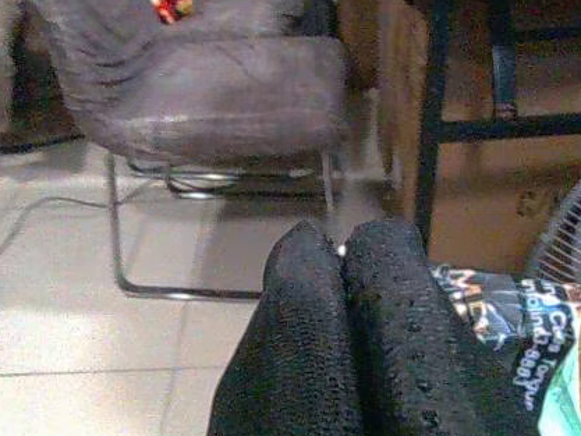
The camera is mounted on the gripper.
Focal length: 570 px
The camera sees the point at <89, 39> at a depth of 38.4 in.
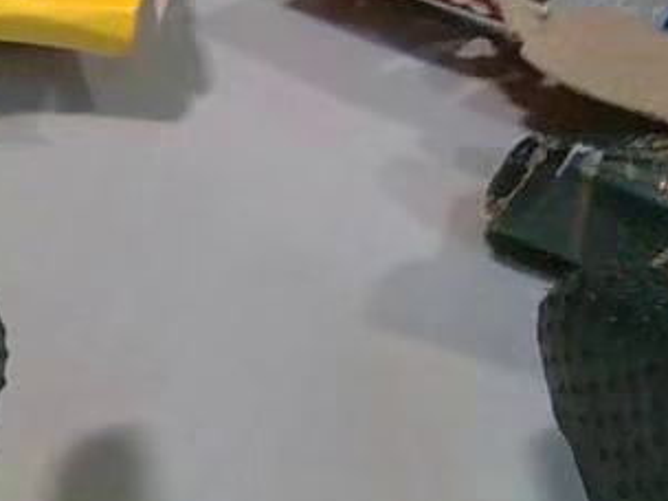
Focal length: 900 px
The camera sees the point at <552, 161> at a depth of 6.6 in.
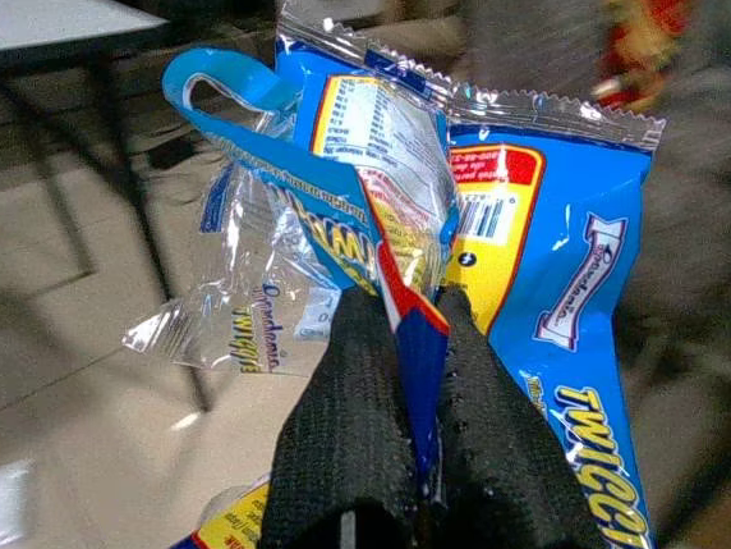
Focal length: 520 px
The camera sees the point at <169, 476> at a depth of 36.2 in.
